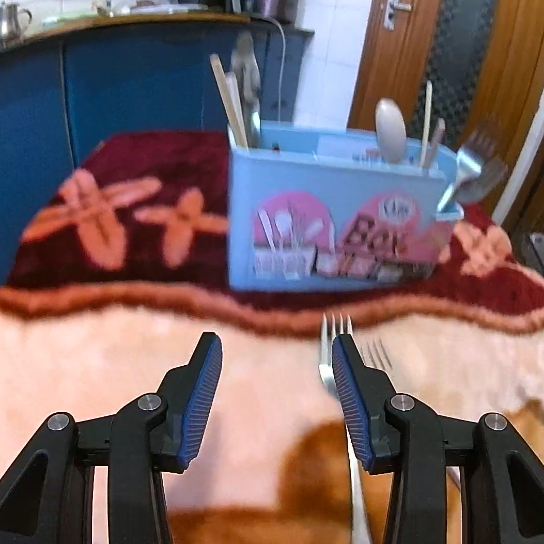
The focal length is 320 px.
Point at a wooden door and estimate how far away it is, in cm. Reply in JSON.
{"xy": [457, 34], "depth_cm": 96.2}
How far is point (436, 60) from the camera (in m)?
1.075
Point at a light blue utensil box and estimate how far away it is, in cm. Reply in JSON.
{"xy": [328, 220], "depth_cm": 20.5}
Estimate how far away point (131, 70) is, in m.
0.601
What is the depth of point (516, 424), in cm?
16.3
